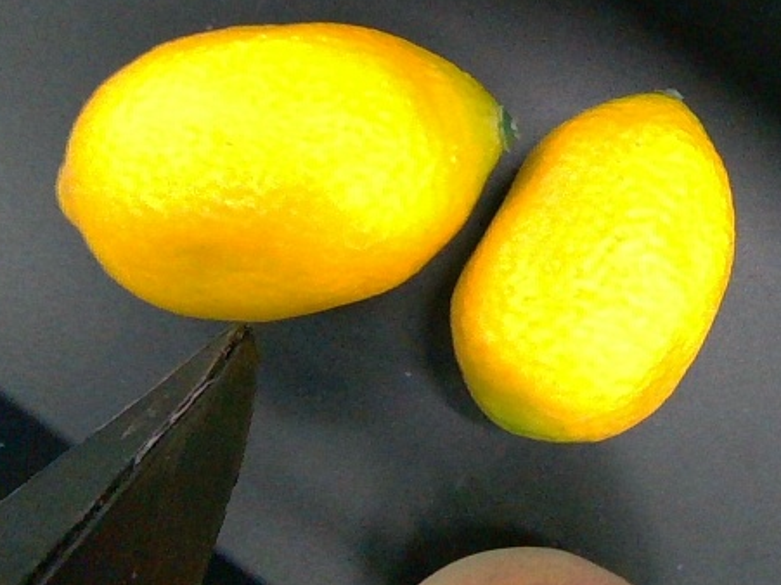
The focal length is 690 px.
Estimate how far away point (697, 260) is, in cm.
13.0
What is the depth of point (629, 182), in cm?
13.1
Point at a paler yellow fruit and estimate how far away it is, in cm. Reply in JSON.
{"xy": [593, 282], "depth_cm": 12.6}
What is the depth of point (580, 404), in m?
0.13
